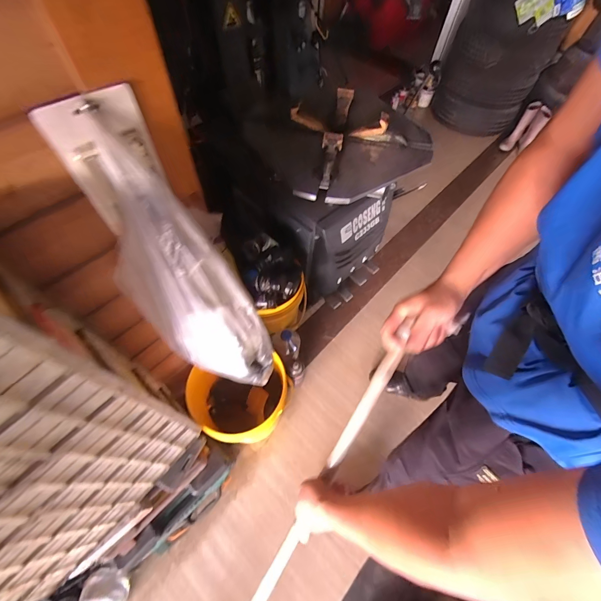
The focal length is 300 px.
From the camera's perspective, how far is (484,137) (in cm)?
230.6

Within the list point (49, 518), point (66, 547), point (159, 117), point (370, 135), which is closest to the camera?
point (159, 117)

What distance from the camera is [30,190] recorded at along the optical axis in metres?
0.357

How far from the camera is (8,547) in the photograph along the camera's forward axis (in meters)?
0.460

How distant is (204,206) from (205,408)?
784 millimetres

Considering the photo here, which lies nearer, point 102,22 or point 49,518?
point 102,22

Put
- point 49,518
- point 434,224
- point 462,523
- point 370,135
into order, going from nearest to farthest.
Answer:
point 462,523 → point 49,518 → point 370,135 → point 434,224

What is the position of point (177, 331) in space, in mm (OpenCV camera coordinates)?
(-224, 57, 549)

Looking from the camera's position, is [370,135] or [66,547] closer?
[66,547]

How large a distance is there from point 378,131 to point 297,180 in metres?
0.305

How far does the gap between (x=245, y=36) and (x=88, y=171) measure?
3.636ft

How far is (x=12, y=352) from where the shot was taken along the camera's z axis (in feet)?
0.921

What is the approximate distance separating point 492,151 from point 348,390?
2166 millimetres

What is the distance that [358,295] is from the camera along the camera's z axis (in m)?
1.562

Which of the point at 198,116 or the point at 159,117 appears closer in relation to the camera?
the point at 159,117

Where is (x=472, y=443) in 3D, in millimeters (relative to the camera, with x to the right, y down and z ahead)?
(253, 210, 442)

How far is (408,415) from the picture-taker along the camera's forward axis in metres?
1.192

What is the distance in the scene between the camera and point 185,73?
1056 mm

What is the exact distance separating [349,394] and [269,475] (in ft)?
1.457

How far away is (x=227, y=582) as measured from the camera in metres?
0.938

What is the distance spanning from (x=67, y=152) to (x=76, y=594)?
126.9cm

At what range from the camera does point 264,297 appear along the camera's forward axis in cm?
98.9

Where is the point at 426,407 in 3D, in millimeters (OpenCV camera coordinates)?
(498, 425, 1197)
